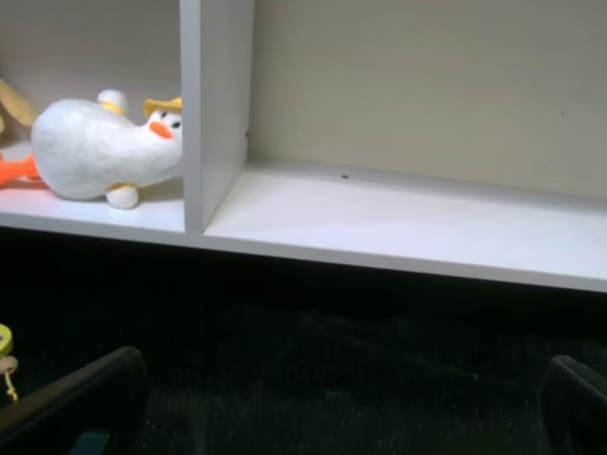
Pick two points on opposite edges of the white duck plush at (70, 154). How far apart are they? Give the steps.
Real size ≈ 7.3 cm
Edges: (65, 197), (77, 100)
Size in pixels = √((77 - 65)² + (197 - 100)²) = 98 px
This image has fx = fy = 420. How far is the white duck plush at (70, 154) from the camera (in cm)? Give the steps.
Distance = focal length × real size / size in pixels = 420 × 7.3 / 98 = 31.3 cm
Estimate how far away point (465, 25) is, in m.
0.412
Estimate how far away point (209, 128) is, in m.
0.288
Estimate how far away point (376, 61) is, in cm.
42.5
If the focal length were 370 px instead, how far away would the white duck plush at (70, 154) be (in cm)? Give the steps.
Distance = focal length × real size / size in pixels = 370 × 7.3 / 98 = 27.6 cm
